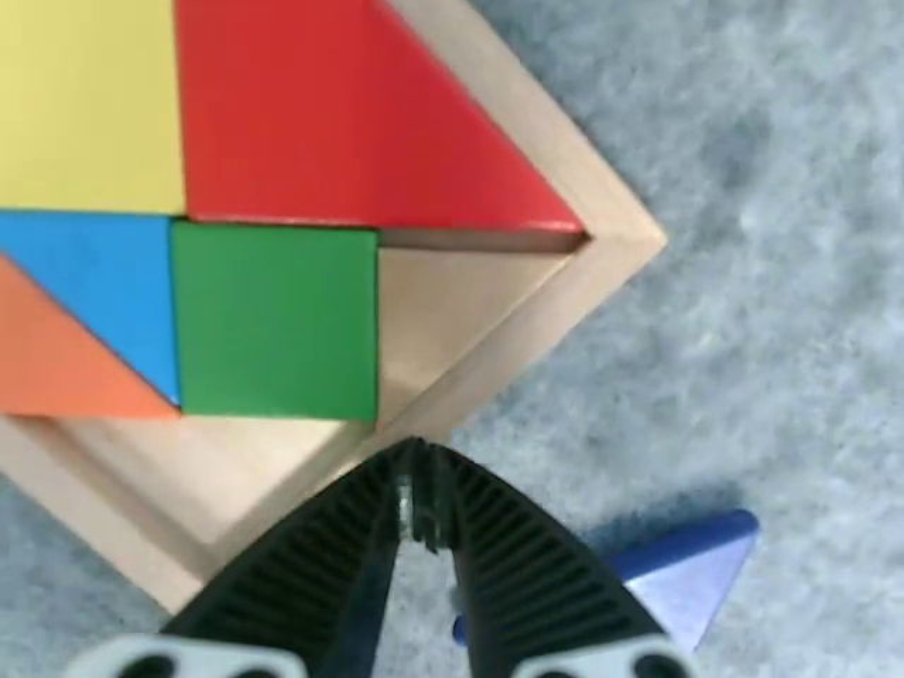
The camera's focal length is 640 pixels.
Relative to the small blue triangle at [682, 575], how far left/right, up/down and forward/back is the red triangle at [321, 113], using the camera's directions? Roughly is fine.
left: 0.07 m, then up: 0.09 m, then back: 0.02 m
Is the green square at [274, 302] to the left or right of the small blue triangle at [682, 575] in the image?
left
Is the green square at [274, 302] wider than 0.08 m in width? Reply YES or NO.
NO
If someone slid the small blue triangle at [682, 575] over to the green square at [274, 302], would it travel up or down in the frame?
up
